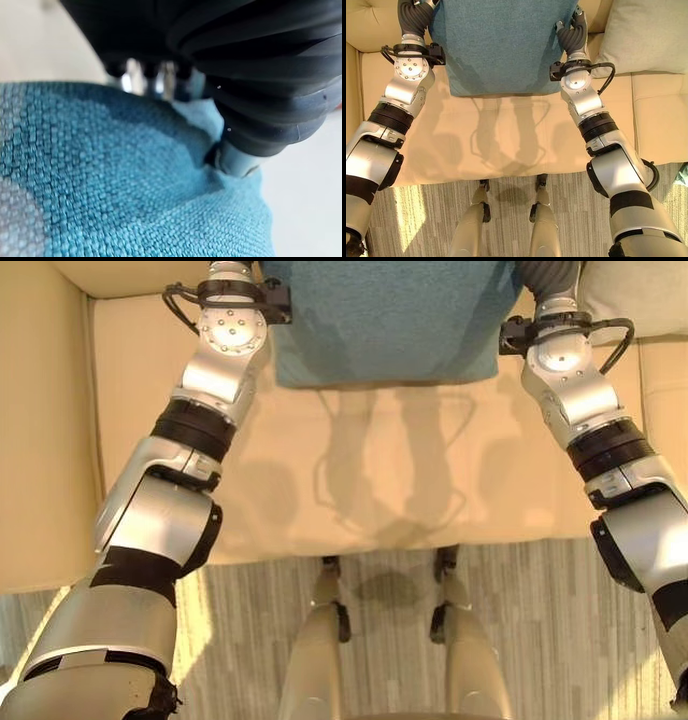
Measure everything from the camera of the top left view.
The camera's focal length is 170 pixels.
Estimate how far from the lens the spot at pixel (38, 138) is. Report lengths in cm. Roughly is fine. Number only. 7
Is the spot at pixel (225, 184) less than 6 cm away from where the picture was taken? No
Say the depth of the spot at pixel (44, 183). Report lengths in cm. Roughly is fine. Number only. 7
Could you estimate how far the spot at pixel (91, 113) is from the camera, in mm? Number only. 82
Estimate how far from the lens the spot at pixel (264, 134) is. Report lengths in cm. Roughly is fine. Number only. 7
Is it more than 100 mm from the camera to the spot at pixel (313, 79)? No
